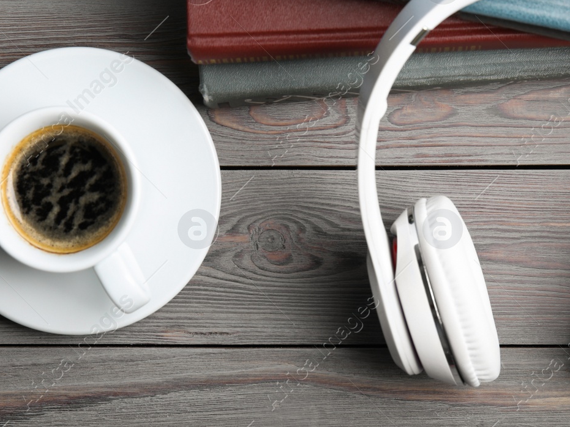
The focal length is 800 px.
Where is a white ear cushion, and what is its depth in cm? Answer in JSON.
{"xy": [459, 290], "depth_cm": 31.7}
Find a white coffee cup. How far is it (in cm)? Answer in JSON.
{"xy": [93, 256], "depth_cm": 32.0}
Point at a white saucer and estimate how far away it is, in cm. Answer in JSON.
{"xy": [157, 158], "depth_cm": 36.0}
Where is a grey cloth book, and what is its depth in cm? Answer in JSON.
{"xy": [433, 73], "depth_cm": 36.7}
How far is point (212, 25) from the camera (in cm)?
34.3
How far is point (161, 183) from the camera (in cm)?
36.0
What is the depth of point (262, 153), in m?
0.384
